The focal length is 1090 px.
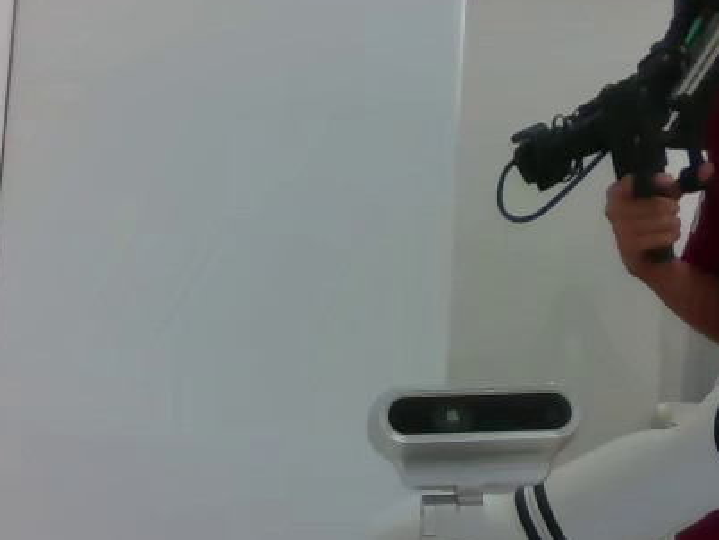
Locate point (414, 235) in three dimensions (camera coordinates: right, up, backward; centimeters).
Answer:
(4.6, 3.0, -93.0)

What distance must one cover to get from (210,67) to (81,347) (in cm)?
26.7

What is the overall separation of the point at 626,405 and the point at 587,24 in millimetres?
655

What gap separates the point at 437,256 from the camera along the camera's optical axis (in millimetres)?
927

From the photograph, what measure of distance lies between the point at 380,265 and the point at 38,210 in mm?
300

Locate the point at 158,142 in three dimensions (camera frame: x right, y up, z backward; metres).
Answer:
(-0.174, 0.111, -0.952)

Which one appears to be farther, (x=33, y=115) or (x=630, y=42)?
(x=630, y=42)

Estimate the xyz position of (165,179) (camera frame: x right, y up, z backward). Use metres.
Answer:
(-0.168, 0.078, -0.947)

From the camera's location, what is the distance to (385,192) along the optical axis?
93.6 cm

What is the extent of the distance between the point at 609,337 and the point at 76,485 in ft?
3.867

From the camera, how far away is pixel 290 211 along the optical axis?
937mm

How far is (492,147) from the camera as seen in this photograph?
190.7 centimetres

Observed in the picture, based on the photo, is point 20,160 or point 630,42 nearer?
point 20,160

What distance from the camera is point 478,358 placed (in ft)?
6.196

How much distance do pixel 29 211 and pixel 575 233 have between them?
114.8cm

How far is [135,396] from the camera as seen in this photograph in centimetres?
92.4

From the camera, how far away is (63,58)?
3.161 feet

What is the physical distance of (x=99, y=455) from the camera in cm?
92.0

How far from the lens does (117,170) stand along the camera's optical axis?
0.950m

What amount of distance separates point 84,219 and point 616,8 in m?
1.225

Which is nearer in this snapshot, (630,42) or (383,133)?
(383,133)
